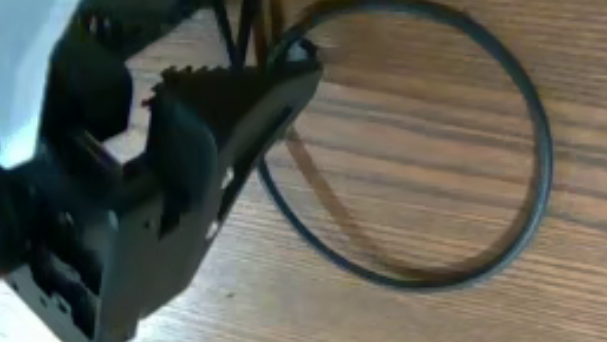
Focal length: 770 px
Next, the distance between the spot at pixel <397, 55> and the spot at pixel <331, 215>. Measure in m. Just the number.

0.061

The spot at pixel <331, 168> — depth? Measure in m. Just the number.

0.261

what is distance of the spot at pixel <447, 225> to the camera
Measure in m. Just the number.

0.248

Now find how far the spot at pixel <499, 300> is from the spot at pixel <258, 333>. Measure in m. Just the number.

0.095

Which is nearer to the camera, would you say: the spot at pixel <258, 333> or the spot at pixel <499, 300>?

spot at pixel <499, 300>

